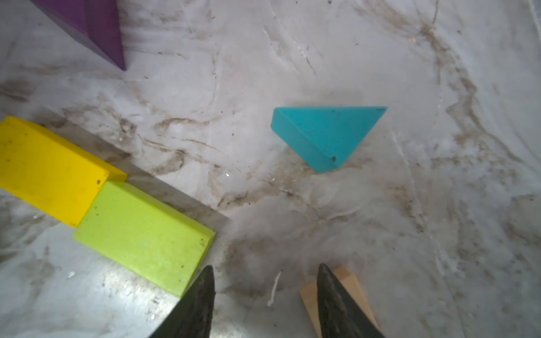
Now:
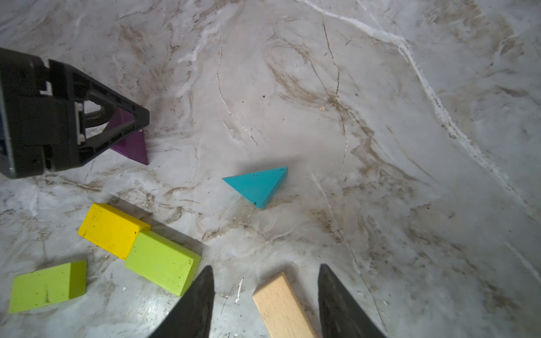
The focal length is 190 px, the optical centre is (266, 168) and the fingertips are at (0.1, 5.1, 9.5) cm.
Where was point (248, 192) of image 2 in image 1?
[322, 138]
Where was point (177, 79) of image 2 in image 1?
out of view
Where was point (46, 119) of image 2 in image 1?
out of view
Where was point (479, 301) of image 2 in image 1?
out of view
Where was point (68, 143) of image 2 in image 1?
out of view
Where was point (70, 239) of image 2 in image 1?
out of view
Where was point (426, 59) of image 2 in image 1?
out of view
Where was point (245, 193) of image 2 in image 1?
[318, 138]
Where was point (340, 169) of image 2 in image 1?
[430, 132]
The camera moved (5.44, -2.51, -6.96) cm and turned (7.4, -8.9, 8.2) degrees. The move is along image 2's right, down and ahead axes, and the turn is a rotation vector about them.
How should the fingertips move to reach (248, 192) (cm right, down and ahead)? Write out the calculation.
In image 1: (322, 138)
Lens distortion: small
Without the rotation = (322, 138) rotated by (-7.4, 8.9, -8.2) degrees = (351, 152)
Disparity in x = 351 − 248 = 103 px
Pixels from centre = 351 − 266 = 85 px
Depth = (focal length × move right − pixels from centre × move ahead) ÷ disparity = (190 × 5.44 − 85 × (-6.96)) ÷ 103 = (1033.6 − (-591.6)) ÷ 103 = 1625.2 ÷ 103 = 15.8 cm
Right of the camera = (x − centre x) × depth ÷ focal length = (248 − 266) × 15.8 ÷ 190 = -1.5 cm
Down from the camera = (y − centre y) × depth ÷ focal length = (192 − 168) × 15.8 ÷ 190 = 2.0 cm
From the fingertips = (right, down, depth) − fingertips = (-1.5, 2.0, 15.8) − (0.1, 5.1, 9.5) = (-1.6, -3.1, 6.3) cm
Would closing now pinch that exact spot? no
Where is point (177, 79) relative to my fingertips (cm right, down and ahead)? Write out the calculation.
In image 1: out of view, so can't triangulate
Depth ≈ 23.0 cm
Right of the camera ≈ -10.9 cm
Down from the camera ≈ -10.0 cm
From the fingertips = (right, down, depth) − fingertips = (-10.9, -10.0, 23.0) − (0.1, 5.1, 9.5) = (-11.0, -15.1, 13.5) cm
Would closing now pinch that exact spot? no
